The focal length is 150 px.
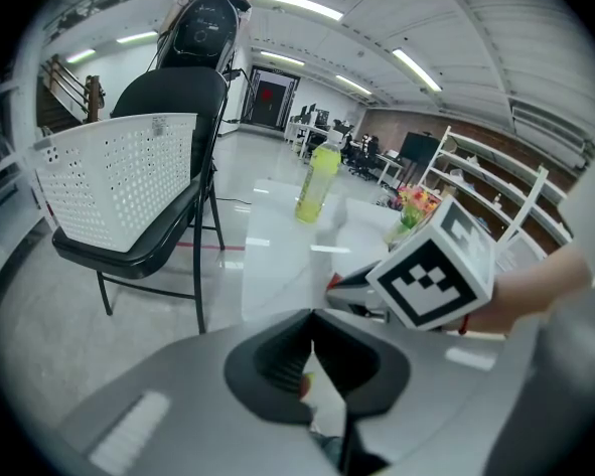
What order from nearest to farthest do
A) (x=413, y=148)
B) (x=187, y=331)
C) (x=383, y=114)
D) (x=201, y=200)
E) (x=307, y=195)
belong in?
(x=307, y=195)
(x=201, y=200)
(x=187, y=331)
(x=413, y=148)
(x=383, y=114)

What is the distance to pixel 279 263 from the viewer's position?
0.860 feet

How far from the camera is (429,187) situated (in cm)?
271.9

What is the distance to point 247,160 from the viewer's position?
2.09 m

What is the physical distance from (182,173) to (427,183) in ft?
14.17

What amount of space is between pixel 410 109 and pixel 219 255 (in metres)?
5.81

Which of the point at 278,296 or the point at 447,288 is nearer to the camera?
the point at 447,288

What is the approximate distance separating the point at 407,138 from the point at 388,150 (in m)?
1.11

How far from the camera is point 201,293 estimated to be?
0.57 meters

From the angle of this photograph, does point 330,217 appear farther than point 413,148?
No

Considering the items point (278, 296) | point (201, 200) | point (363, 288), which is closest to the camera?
point (363, 288)

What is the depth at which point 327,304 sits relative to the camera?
222 mm

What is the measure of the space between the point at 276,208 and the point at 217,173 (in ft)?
4.97

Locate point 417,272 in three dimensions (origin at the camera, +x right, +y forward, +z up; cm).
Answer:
(8.1, 8.4, -2.4)

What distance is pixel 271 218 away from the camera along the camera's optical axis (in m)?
0.36

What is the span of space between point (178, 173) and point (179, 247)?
53.6 cm

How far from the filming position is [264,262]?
0.835ft

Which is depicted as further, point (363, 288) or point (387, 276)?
point (363, 288)

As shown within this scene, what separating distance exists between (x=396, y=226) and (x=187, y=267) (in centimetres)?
86.5

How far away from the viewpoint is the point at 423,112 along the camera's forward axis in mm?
2571

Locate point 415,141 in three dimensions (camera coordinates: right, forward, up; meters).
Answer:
(2.890, 2.729, 2.423)

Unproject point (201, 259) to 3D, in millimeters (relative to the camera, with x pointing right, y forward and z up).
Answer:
(-477, 694, -106)

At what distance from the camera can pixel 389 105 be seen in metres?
3.66
